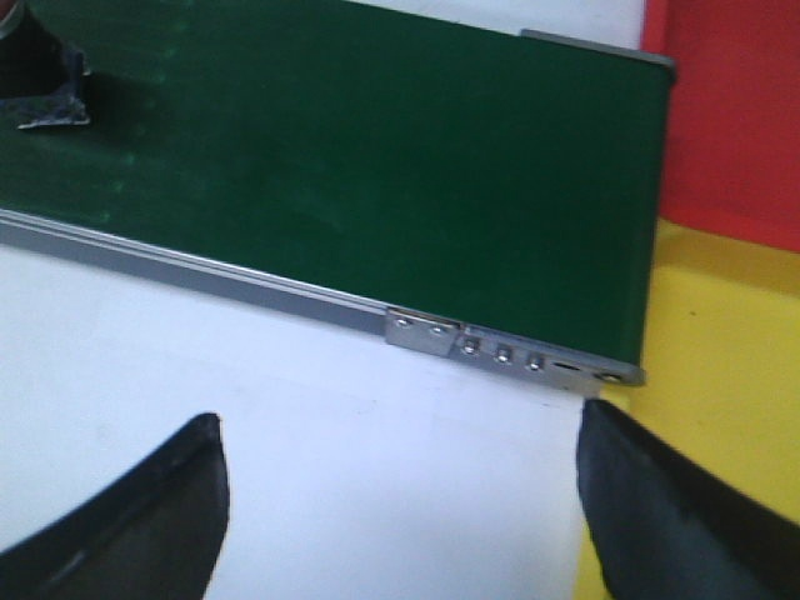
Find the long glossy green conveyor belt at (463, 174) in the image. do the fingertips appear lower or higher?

Lower

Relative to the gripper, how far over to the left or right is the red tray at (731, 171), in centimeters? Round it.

Right 19 centimeters

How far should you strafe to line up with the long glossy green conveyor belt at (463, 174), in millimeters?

Right 27 millimeters

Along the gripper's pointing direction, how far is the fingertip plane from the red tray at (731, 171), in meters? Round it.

0.26 meters

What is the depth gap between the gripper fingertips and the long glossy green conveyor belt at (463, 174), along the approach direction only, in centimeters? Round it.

19 centimeters

